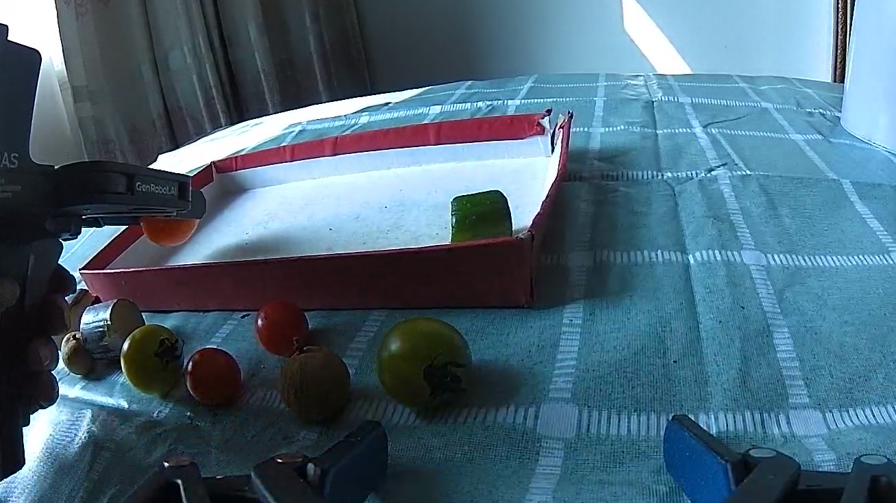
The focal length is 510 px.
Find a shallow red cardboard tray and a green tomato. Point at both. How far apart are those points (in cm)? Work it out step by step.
Shallow red cardboard tray: pixel (488, 272), depth ≈ 21.5 cm
Green tomato: pixel (422, 361), depth ≈ 17.0 cm
Offset across the image ≈ 3.8 cm
Depth offset = 21.5 − 17.0 = 4.5 cm
Straight-line distance = √(offset across the image² + depth offset²) = √(3.8² + 4.5²) = 5.9 cm
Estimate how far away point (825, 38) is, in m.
0.803
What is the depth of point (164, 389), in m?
0.194
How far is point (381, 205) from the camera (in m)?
0.334
